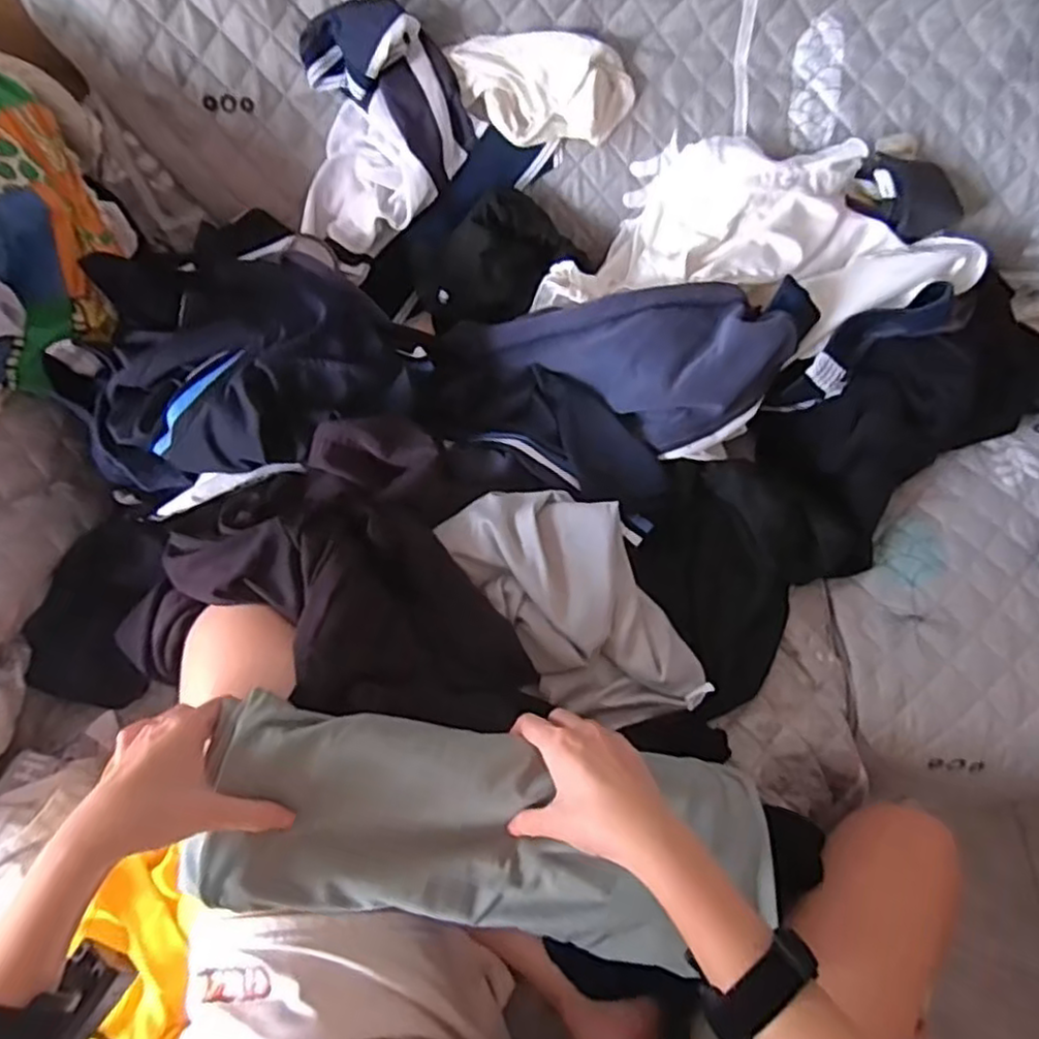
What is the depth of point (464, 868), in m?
0.432
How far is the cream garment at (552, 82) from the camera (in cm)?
72.7
